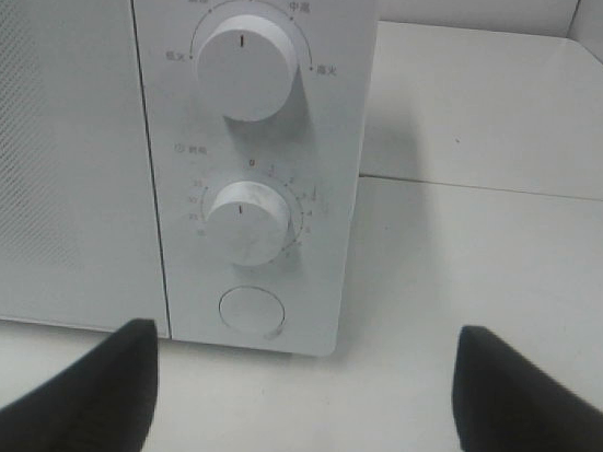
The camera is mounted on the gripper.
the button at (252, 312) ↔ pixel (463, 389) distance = 18.9 centimetres.
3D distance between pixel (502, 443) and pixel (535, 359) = 26.5 centimetres.
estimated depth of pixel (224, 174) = 25.0 centimetres.
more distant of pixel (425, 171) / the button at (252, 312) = Pixel (425, 171).
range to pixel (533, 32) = 100.7 centimetres.
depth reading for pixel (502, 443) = 9.9 centimetres.
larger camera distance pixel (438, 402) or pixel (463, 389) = Pixel (438, 402).
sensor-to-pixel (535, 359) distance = 33.7 centimetres.
